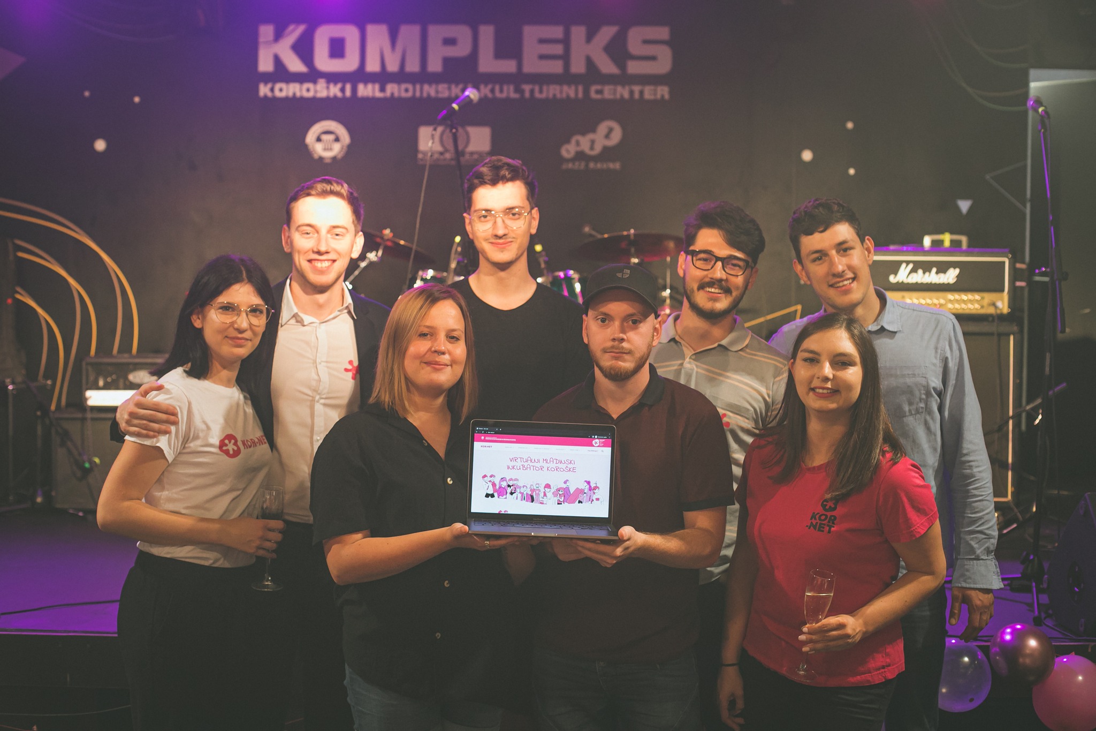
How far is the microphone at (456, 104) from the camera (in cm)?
398.0
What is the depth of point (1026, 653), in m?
2.895
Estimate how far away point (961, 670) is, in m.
2.906
